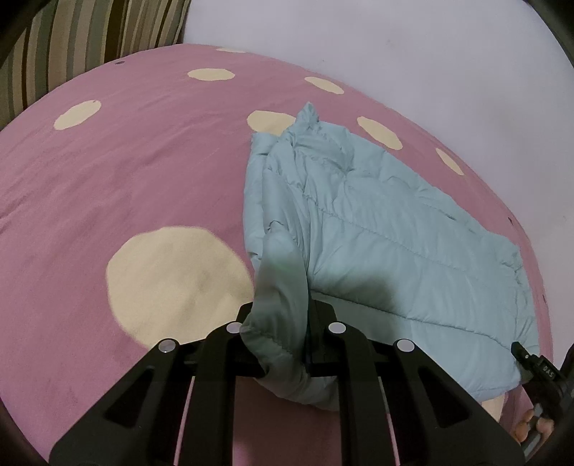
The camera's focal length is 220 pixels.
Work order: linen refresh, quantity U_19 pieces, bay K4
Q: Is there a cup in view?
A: No, there is no cup in view.
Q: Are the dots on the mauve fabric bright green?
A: No, the dots on the mauve fabric are cream.
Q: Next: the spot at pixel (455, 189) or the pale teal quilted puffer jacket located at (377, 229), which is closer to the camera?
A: pale teal quilted puffer jacket located at (377, 229)
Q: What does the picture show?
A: A black gripper is at a bunched pale blue-green cloth item lying on a mauve surface with cream dots, with a pale wall behind.
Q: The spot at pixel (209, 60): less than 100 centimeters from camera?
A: Yes.
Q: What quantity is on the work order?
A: U_19 pieces
